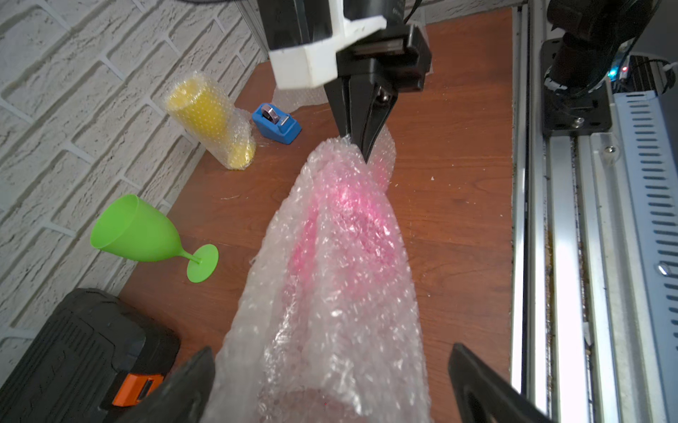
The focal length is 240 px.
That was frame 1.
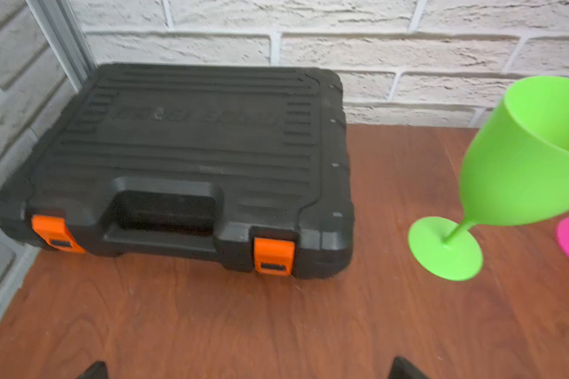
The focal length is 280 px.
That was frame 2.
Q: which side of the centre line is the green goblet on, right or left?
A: right
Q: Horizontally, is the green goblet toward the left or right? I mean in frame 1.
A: left
